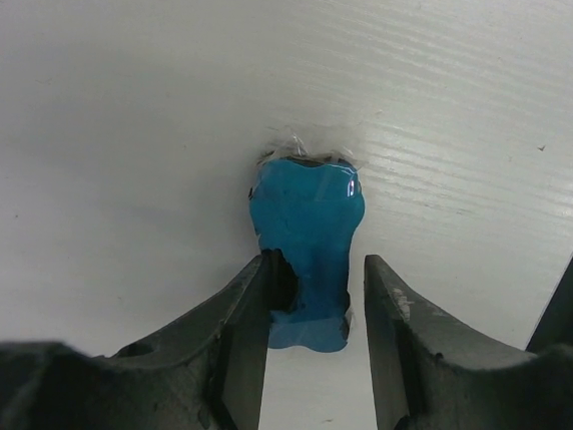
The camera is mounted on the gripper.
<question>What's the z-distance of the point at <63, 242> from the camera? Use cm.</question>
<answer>~16.7 centimeters.</answer>
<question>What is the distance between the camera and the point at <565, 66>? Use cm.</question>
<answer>~14.0 centimeters.</answer>
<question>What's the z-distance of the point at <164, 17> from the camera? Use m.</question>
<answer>~0.136 meters.</answer>
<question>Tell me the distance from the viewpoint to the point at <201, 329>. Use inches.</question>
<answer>~3.4 inches.</answer>
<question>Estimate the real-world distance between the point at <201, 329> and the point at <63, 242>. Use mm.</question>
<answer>~104 millimeters.</answer>
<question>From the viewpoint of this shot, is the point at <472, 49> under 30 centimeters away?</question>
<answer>Yes.</answer>
